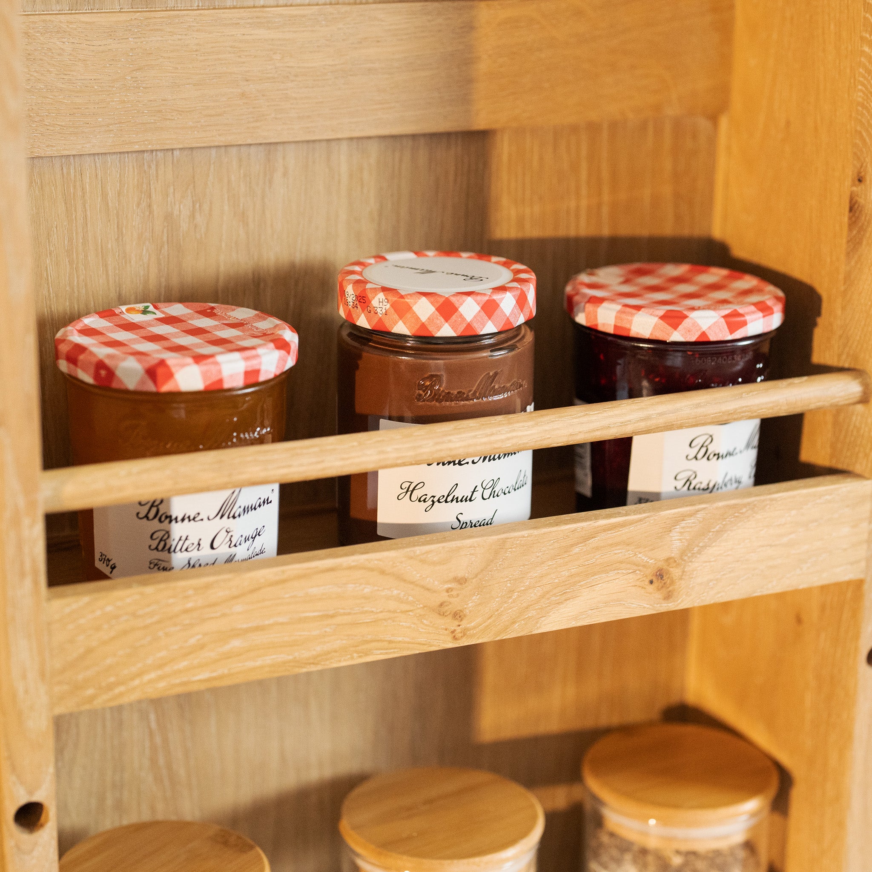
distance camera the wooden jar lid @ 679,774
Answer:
The z-distance from the camera to the wooden jar lid @ 679,774 is 29.7 inches.
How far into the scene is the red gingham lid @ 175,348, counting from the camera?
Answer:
From the lens, the red gingham lid @ 175,348 is about 23.8 inches away.
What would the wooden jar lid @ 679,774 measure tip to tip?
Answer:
The length of the wooden jar lid @ 679,774 is about 3.4 inches.
